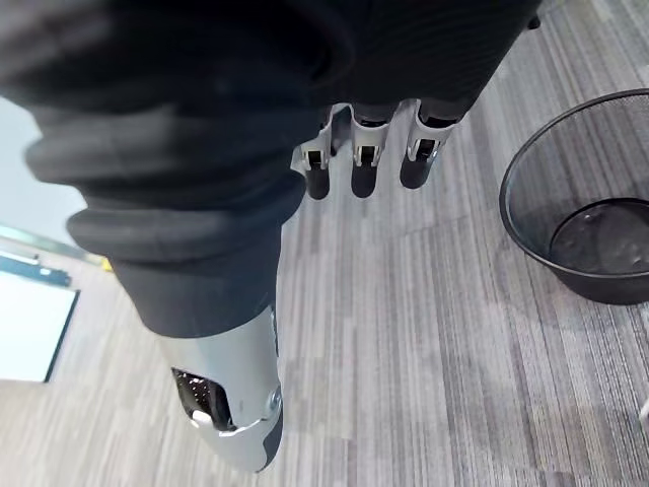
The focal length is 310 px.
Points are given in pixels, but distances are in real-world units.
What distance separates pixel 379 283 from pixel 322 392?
0.30 metres

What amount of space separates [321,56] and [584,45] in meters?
0.97

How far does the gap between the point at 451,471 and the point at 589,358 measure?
0.991 feet

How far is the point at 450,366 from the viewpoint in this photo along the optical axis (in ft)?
2.02

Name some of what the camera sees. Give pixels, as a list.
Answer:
- black wire-mesh bin (537, 183)

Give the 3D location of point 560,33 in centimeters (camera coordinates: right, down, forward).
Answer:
(58.8, -53.0, 72.7)

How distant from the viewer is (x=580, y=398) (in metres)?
0.49

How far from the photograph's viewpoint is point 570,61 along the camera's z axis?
0.68m

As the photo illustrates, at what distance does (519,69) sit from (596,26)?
165 mm

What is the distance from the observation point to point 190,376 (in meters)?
0.07

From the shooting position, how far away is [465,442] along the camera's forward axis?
551 millimetres

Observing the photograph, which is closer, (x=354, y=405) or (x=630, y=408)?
(x=630, y=408)

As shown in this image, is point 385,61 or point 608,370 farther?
point 608,370

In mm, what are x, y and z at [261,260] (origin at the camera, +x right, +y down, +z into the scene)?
(-12, 1, 65)

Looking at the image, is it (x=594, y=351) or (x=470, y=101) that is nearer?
(x=470, y=101)

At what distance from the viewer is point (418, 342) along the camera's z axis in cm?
67.0

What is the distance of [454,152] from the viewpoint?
2.593 ft

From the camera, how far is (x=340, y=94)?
7.2cm
